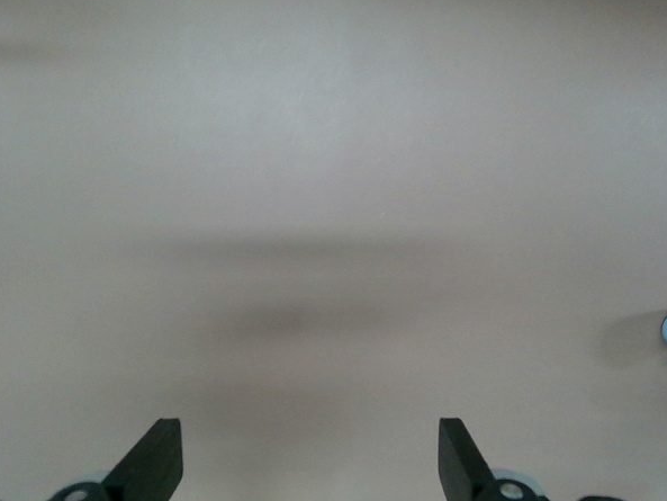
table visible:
yes
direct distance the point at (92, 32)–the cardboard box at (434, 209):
no cardboard box visible
